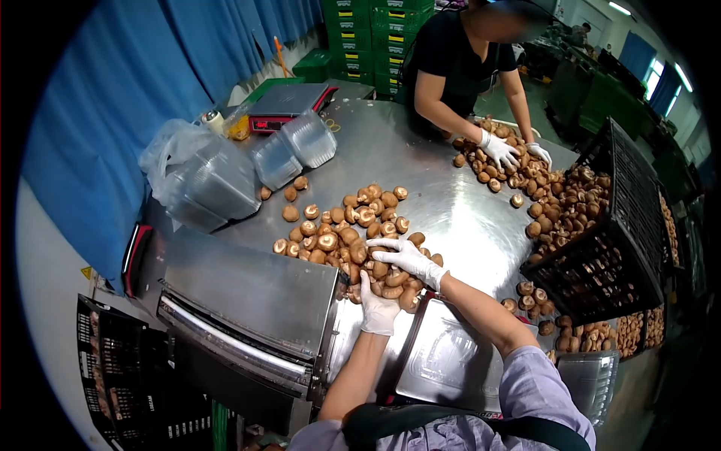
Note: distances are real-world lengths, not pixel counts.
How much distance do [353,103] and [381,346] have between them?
2.934ft

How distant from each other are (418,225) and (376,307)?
11.77 inches

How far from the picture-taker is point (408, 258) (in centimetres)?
44.2

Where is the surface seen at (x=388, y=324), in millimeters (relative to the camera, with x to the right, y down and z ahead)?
(36, 171, 402)

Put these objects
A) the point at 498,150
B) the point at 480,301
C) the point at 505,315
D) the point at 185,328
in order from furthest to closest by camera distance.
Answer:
1. the point at 498,150
2. the point at 185,328
3. the point at 480,301
4. the point at 505,315

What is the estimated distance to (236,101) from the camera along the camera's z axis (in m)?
1.389

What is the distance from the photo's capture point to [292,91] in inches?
31.30

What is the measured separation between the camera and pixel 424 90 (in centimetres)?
59.1

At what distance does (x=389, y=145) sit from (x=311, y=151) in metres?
0.266

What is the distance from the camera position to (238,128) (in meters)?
0.811

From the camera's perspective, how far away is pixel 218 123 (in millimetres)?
776

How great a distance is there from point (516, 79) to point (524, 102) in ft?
0.314

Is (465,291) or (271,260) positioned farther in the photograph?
(271,260)

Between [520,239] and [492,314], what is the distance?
395 millimetres

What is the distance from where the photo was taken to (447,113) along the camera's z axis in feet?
2.031

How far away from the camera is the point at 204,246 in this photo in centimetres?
47.5

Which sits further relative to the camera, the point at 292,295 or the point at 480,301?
the point at 292,295

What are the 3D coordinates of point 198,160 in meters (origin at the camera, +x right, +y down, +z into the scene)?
(-0.548, -0.227, 0.567)

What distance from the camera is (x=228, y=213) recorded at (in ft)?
2.011

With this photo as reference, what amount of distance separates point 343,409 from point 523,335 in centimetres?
33.1

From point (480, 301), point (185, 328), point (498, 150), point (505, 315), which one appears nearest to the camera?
point (505, 315)

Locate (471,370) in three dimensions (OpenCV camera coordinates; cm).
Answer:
(21.4, 29.0, 38.4)
